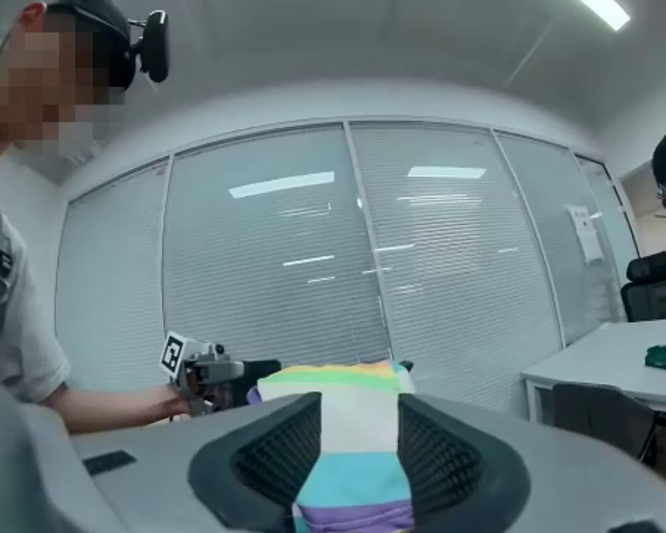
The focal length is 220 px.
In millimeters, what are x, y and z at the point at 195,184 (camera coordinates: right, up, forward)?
(-770, 456, 1136)

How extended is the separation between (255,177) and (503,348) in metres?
1.57

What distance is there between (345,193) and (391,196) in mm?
236

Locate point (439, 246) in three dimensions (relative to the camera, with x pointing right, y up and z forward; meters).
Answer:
(0.532, 0.105, 1.035)

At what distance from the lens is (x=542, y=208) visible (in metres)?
1.11

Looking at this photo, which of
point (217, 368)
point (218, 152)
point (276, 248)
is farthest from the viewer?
point (218, 152)

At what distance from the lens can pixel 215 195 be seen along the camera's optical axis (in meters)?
1.12

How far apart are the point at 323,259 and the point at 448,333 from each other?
683 millimetres

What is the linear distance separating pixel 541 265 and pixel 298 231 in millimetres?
1424

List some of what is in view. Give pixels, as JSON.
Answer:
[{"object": "clothing", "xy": [348, 471]}]

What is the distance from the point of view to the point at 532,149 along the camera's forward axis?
125.4 centimetres

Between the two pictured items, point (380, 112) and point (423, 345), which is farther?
point (380, 112)

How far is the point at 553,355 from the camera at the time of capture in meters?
0.86

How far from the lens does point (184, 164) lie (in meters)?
1.18

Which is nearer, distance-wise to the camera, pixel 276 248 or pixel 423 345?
pixel 423 345

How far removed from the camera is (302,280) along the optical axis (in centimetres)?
99.8

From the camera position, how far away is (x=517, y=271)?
1.00 metres

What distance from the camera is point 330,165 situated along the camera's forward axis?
1.15 metres
